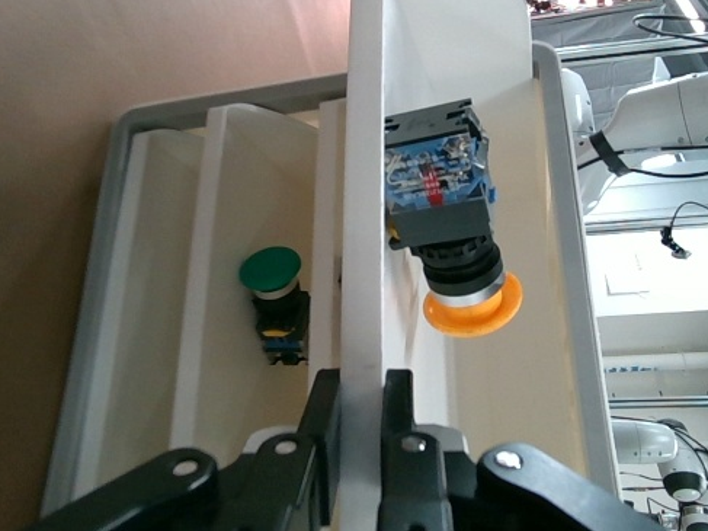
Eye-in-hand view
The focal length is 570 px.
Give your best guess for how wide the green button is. ~1.5 inches
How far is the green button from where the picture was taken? ~13.6 inches
